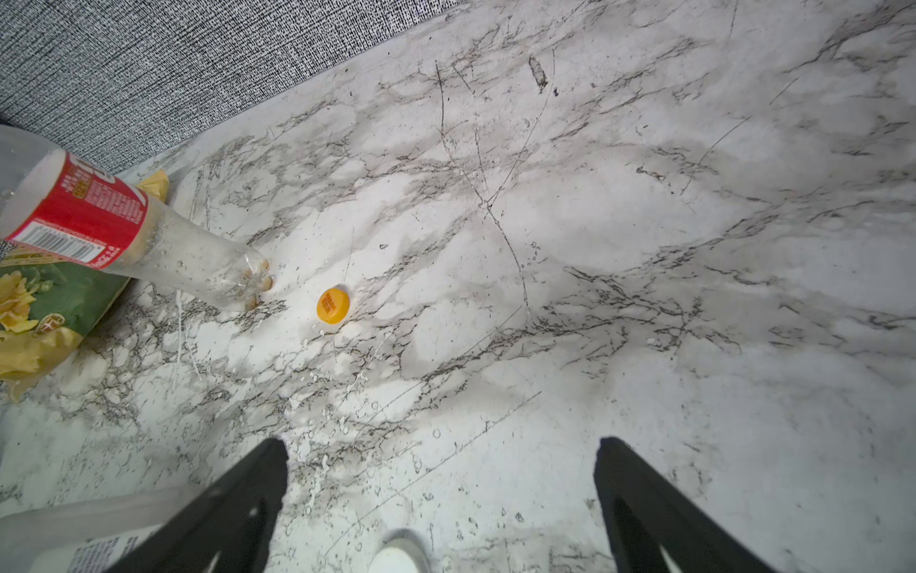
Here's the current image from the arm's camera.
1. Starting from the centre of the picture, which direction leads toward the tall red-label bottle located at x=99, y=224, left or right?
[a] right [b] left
[b]
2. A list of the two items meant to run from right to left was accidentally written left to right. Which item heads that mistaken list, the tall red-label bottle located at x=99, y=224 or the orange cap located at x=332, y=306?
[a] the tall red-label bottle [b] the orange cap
[a]
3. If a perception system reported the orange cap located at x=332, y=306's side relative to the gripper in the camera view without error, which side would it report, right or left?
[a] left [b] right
[a]
